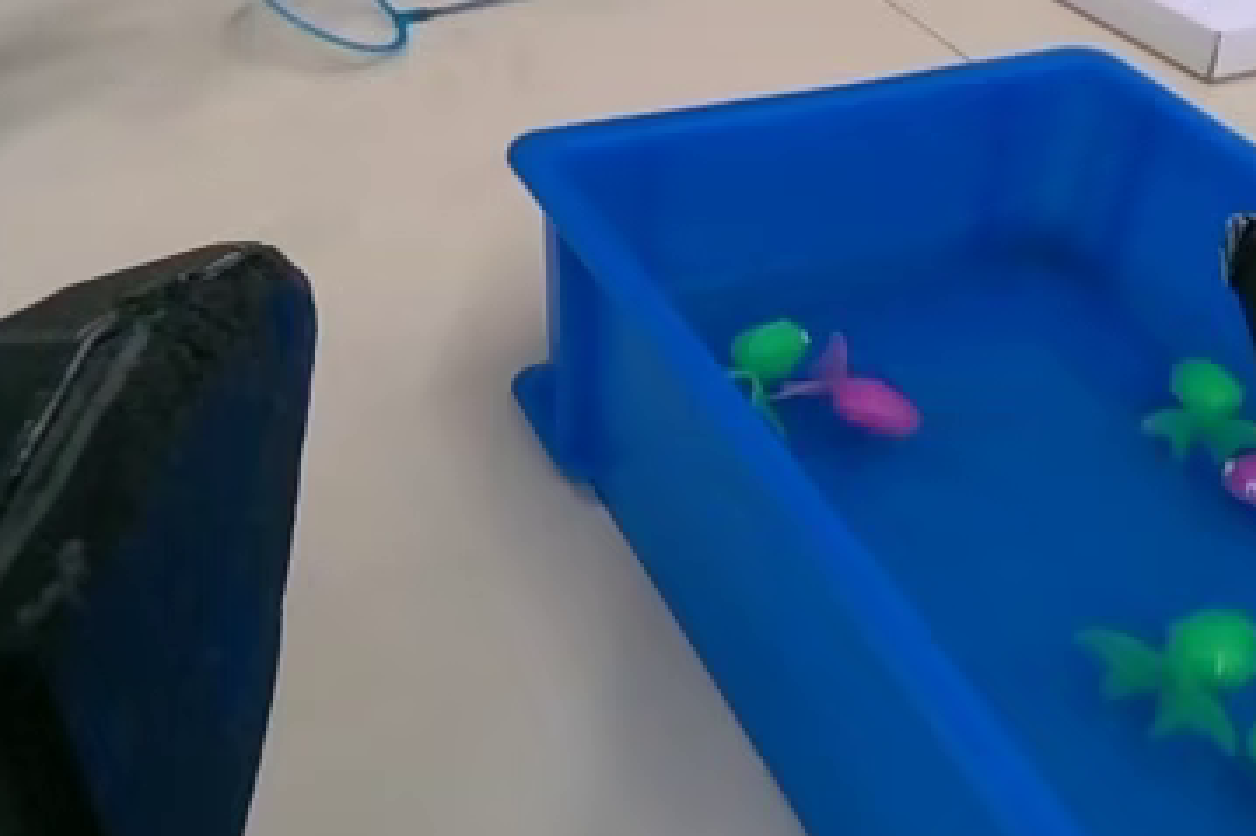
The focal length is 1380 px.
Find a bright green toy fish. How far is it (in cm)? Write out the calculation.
Position in the image: (1215, 652)
Endpoints: (1078, 642), (1244, 684)
Size in pixels = √((1244 − 1078)² + (684 − 642)²) = 171 px
Real size ≈ 3.5 cm
Depth = focal length × real size / size in pixels = 1380 × 3.5 / 171 = 28.2 cm
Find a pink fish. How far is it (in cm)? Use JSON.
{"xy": [858, 400], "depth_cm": 36.2}
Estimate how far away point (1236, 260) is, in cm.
10.2
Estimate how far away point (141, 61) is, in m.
0.548
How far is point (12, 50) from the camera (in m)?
0.543
